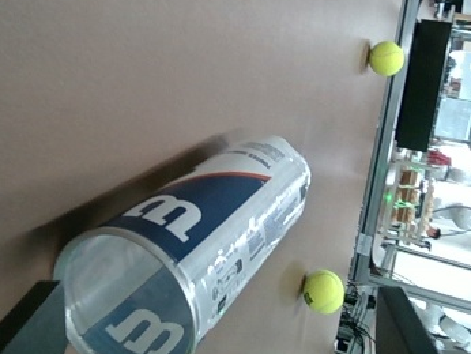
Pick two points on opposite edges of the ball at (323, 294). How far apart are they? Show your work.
Real size ≈ 6.7 cm
Edge pixels: (323, 270), (323, 313)
Apparent size = 313 − 270 = 43 px
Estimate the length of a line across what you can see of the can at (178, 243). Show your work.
Real size ≈ 6.9 cm
Edge pixels: (138, 203), (235, 299)
Apparent size = √((235 − 138)² + (299 − 203)²) = 136 px
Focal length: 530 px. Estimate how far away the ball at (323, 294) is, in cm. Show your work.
Distance = focal length × real size ÷ apparent size = 530 × 6.7 ÷ 43 = 82.6 cm
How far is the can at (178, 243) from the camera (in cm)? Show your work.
Distance = focal length × real size ÷ apparent size = 530 × 6.9 ÷ 136 = 26.9 cm
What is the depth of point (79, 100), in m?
0.240
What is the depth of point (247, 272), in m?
0.291
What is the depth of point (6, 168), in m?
0.205
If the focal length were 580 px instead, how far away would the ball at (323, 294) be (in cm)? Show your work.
Distance = focal length × real size ÷ apparent size = 580 × 6.7 ÷ 43 = 90.4 cm
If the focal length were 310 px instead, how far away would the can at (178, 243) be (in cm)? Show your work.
Distance = focal length × real size ÷ apparent size = 310 × 6.9 ÷ 136 = 15.7 cm
